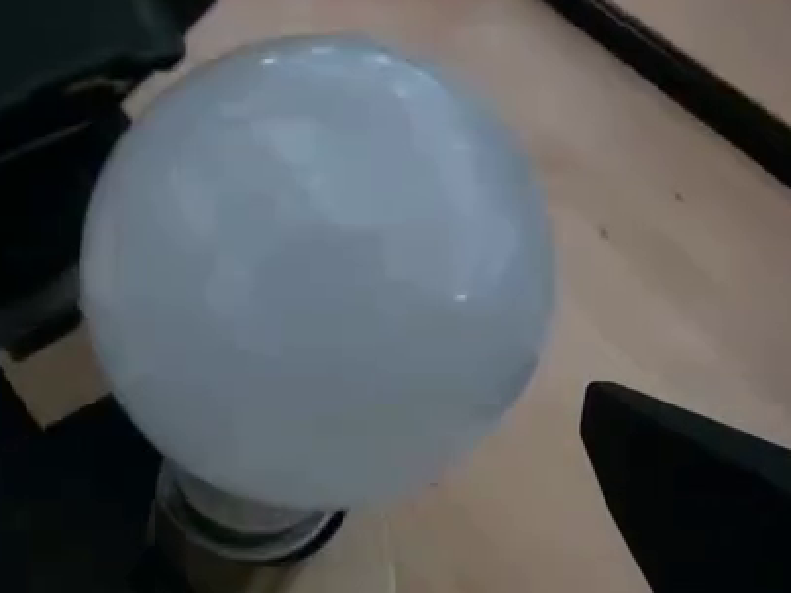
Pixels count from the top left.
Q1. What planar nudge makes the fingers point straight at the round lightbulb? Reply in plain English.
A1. 1.0 cm to the left and 3.4 cm up in the gripper's own frame.

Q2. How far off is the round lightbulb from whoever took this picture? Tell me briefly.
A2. The depth is 6.7 cm.

